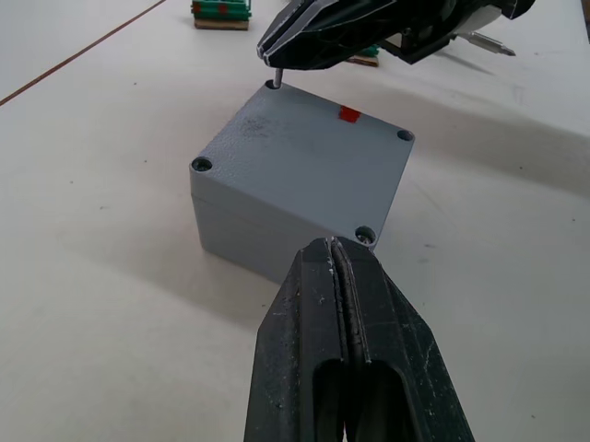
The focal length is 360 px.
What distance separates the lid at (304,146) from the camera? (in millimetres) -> 152 millimetres.
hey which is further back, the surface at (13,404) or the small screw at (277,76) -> The small screw at (277,76).
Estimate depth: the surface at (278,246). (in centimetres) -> 15.0 centimetres.
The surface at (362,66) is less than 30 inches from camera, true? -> Yes.
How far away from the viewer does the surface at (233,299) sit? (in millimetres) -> 164 millimetres.
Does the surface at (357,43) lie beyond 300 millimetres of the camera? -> No.
